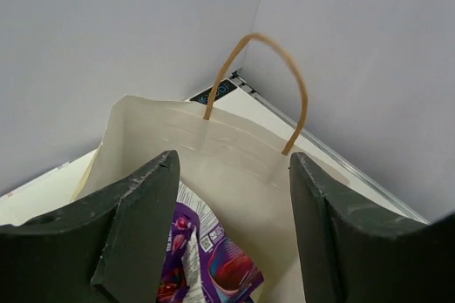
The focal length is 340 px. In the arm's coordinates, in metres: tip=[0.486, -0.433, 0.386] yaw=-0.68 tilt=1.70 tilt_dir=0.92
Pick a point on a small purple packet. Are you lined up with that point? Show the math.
Small purple packet: at (210, 276)
Spot straight below the gripper: (192, 292)
Offset right in the image ≈ 0.015 m
Offset up in the image ≈ 0.017 m
Image right, in the arm's axes = (cos(yaw), sin(yaw)) = (cos(-0.68), sin(-0.68)) = (0.778, -0.629)
Image up, in the arm's axes = (-sin(yaw), cos(yaw)) = (0.629, 0.778)
Move = offset right × image right + offset up × image up = 0.015 × (0.778, -0.629) + 0.017 × (0.629, 0.778) = (0.022, 0.004) m
Goal = tip + move = (0.486, -0.433) + (0.022, 0.004) = (0.508, -0.429) m
Distance to move = √(0.022² + 0.004²) = 0.022 m
Lined up (within 0.02 m)? 0.022 ≥ 0.02, so no
